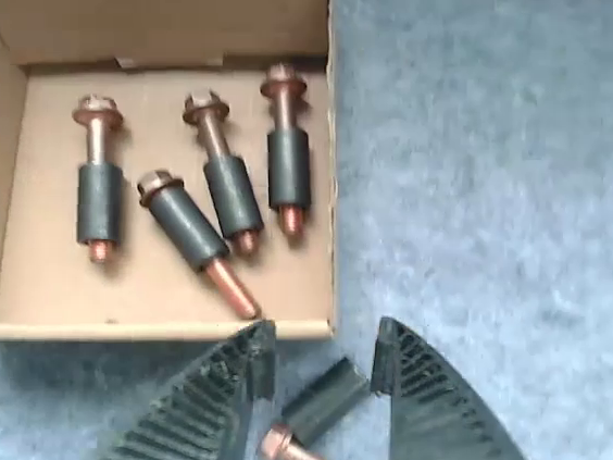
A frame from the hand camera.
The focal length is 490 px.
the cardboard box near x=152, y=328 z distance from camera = 15.9 cm
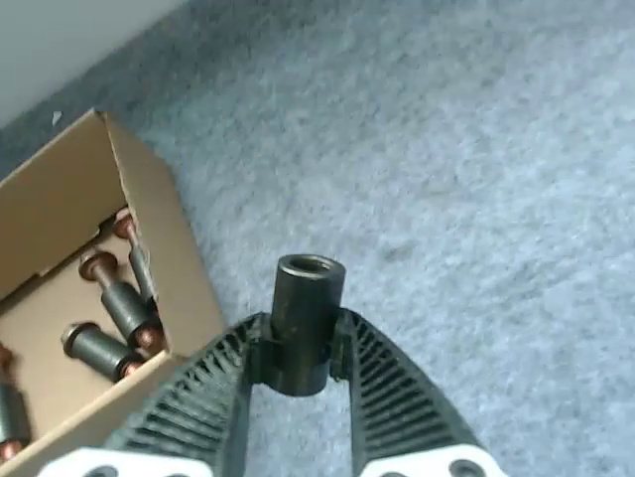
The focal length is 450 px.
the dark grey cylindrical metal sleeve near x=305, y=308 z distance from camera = 11.2 cm
